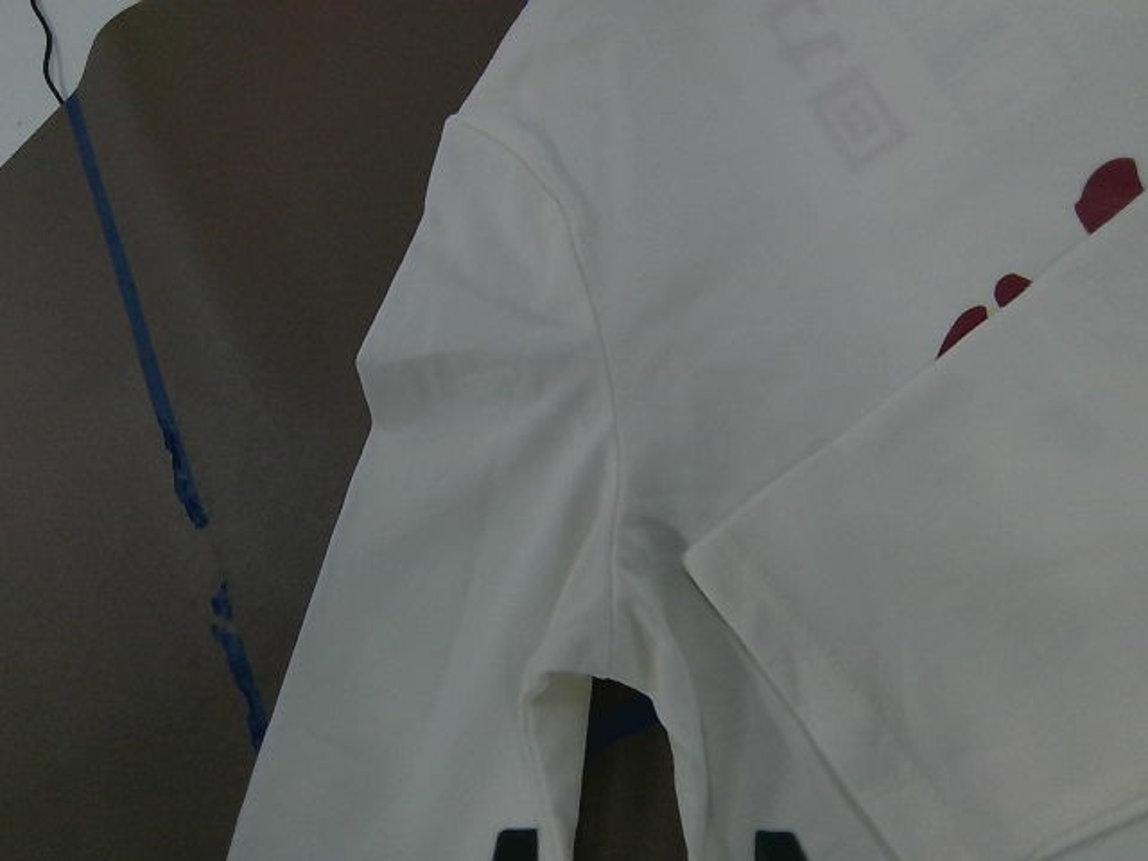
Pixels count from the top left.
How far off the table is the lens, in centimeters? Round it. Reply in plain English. The lens's height over the table is 26 centimeters.
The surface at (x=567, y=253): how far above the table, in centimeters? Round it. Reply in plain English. Measured up from the table, the surface at (x=567, y=253) is at 0 centimeters.
